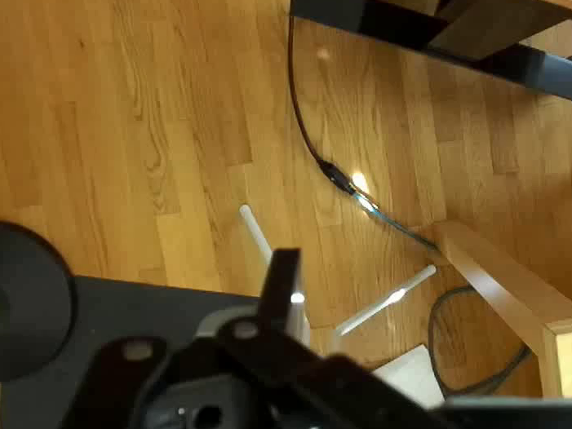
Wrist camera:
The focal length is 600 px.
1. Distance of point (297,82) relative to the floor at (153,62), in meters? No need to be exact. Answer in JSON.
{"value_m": 0.32}
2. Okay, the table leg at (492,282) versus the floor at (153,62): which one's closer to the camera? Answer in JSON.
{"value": "table leg"}
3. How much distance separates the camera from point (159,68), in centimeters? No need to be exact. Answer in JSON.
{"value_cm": 134}
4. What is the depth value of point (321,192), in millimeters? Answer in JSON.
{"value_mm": 1357}
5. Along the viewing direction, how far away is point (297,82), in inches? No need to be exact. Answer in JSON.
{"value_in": 52}
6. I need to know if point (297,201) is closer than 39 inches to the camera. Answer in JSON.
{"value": false}
